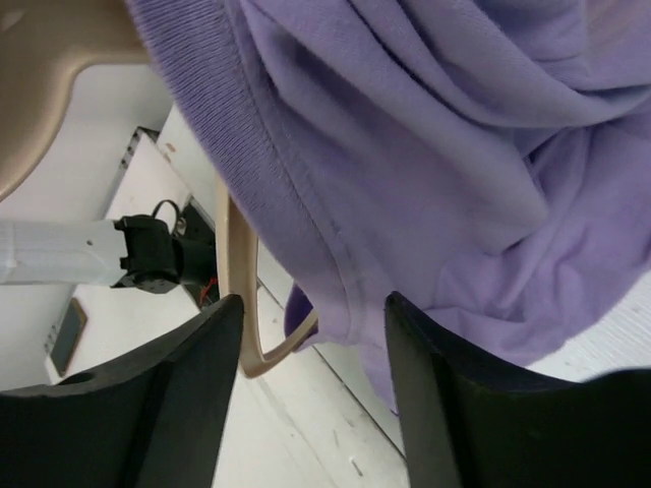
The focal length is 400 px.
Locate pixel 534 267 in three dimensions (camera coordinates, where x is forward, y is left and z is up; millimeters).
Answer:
(302, -157, -16)

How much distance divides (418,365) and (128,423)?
0.197 ft

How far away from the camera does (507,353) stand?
30.6 centimetres

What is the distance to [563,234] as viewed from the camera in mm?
301

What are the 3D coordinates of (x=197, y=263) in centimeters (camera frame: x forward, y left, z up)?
(53.8, 17.4, -2.3)

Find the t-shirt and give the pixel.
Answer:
(408, 153)

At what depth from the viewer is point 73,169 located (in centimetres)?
72.7

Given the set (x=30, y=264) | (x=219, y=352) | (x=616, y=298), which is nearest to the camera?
(x=219, y=352)

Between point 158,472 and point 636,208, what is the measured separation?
33.6 centimetres

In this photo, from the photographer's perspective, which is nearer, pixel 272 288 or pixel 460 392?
pixel 460 392

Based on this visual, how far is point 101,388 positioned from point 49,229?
40.9 centimetres

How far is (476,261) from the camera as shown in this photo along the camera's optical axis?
31.8 centimetres

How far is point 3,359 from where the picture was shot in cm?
90.7

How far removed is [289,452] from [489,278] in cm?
33.3

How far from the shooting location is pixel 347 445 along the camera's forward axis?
437 millimetres

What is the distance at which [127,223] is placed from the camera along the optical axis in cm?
45.0

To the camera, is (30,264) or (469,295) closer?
(469,295)

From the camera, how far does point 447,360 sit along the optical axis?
3.22 inches
